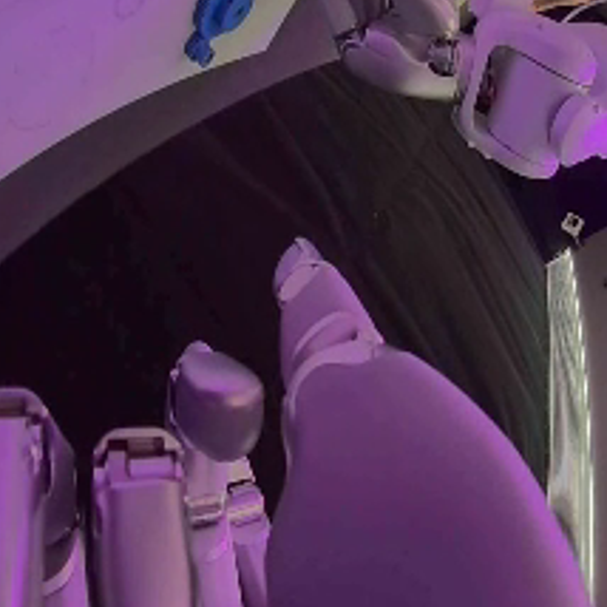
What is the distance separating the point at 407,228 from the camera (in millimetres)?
1427

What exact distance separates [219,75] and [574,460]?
1831mm

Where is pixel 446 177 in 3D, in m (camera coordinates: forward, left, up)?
(1.869, -0.715, 0.536)

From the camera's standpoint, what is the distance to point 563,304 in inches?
87.10

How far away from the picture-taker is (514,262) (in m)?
2.117

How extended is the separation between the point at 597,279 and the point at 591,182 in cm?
63.7

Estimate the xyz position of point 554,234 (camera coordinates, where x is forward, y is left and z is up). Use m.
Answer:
(2.469, -1.808, 0.489)

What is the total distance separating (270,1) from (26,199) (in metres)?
0.273

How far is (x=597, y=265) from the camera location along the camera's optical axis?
7.391 ft

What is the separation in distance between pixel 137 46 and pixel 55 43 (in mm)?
79

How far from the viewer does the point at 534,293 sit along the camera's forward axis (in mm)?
2201

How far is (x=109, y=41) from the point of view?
8.61 inches

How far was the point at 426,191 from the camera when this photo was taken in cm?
165.1

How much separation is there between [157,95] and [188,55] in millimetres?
64

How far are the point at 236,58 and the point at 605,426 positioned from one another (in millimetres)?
1909

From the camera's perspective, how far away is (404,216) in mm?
1440

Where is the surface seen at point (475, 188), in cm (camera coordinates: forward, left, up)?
(209.8, -97.9, 56.7)

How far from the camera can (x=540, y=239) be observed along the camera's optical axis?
248.8 centimetres
